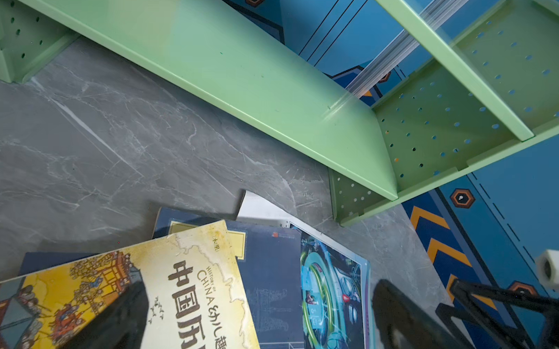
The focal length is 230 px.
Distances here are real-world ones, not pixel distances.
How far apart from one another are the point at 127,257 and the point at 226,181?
0.535 feet

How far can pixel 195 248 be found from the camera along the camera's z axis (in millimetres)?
246

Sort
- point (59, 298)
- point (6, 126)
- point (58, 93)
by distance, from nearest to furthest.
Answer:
point (59, 298)
point (6, 126)
point (58, 93)

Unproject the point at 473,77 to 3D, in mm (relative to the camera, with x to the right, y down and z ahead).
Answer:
(170, -81, 217)

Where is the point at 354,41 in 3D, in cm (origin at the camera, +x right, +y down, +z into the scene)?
(20.5, -34.8, 65.0)

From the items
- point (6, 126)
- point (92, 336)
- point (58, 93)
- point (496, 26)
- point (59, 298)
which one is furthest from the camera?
point (496, 26)

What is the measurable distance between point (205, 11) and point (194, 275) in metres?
0.312

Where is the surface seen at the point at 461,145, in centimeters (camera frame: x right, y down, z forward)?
(23.4, -3.7, 32.0)

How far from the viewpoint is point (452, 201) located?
0.615 m

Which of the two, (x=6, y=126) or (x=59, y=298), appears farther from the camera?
(x=6, y=126)

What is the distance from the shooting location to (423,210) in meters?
0.661

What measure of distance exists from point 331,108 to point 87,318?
37.3 centimetres

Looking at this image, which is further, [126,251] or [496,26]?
[496,26]

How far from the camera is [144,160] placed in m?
0.288

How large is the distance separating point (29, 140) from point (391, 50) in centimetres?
81.7

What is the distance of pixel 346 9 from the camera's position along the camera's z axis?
1.836ft

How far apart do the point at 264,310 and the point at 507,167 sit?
59.9 centimetres

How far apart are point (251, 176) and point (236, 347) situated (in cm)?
21.4

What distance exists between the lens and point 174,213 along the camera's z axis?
26.1 centimetres

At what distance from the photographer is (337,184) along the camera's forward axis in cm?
48.4

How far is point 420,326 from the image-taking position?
0.076m

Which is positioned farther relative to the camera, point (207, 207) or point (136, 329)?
point (207, 207)

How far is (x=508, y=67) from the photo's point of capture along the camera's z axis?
304 mm
